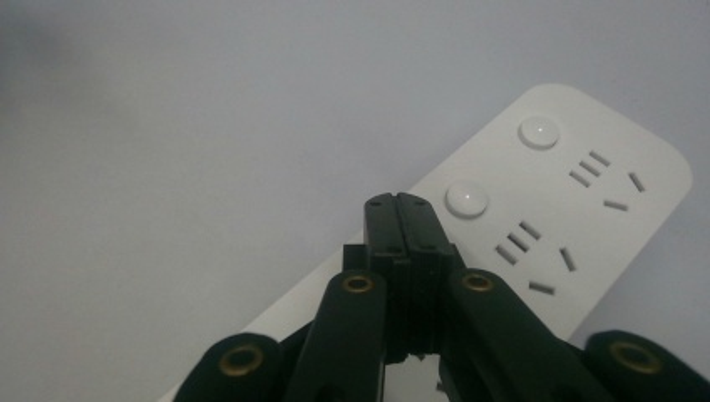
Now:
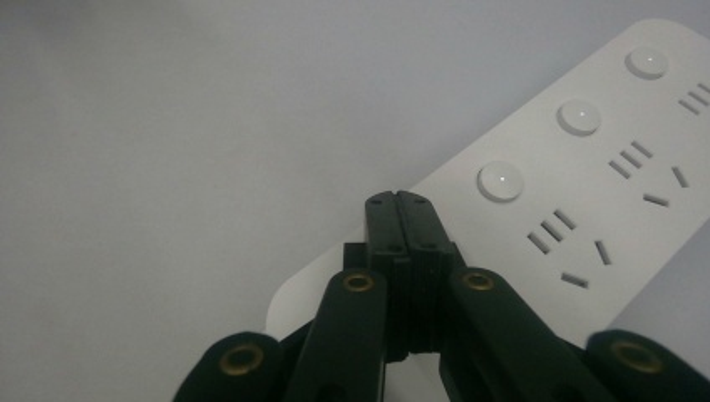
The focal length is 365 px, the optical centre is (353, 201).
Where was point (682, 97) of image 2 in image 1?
[573, 169]
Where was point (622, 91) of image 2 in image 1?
[512, 166]
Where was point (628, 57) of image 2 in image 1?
[519, 129]
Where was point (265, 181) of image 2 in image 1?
[166, 279]
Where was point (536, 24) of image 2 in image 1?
[450, 85]
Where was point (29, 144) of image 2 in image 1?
out of view
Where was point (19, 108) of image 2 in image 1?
out of view
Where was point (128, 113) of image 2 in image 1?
[36, 213]
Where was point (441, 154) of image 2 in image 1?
[346, 236]
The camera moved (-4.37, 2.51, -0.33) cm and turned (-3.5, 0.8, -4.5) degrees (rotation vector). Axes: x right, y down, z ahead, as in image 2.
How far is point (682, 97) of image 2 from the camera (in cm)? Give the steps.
Same point in image 1: (573, 169)
Lens distortion: small
Corrected for the turn = (573, 169) rotated by (3.5, -0.8, 4.5) degrees = (570, 164)
Disparity in x = 570 − 682 = -112 px
Pixels from centre = 570 − 353 = 217 px
Depth = (focal length × move right − pixels from centre × move ahead) / disparity = (365 × (-4.37) − 217 × (-0.33)) / (-112) = (-1595.05 − (-71.61)) / (-112) = -1523.44 / (-112) = 13.6 cm
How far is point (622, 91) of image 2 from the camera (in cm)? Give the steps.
Same point in image 1: (512, 166)
Lens distortion: small
Corrected for the turn = (512, 166) rotated by (3.5, -0.8, 4.5) degrees = (510, 156)
Disparity in x = 510 − 622 = -112 px
Pixels from centre = 510 − 353 = 157 px
Depth = (focal length × move right − pixels from centre × move ahead) / disparity = (365 × (-4.37) − 157 × (-0.33)) / (-112) = (-1595.05 − (-51.81)) / (-112) = -1543.24 / (-112) = 13.8 cm
